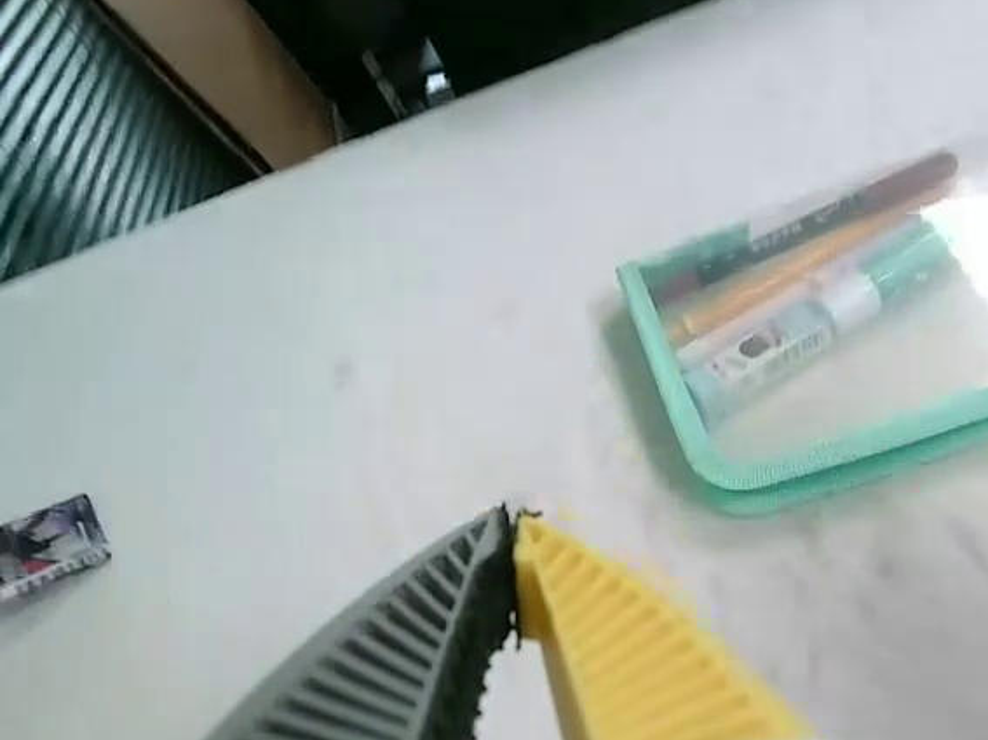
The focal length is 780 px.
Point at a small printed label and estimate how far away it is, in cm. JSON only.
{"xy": [44, 540], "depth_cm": 35.2}
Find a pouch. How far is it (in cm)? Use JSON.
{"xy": [837, 460], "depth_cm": 27.9}
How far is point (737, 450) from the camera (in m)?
0.296
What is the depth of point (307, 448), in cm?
36.3
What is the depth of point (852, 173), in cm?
37.1
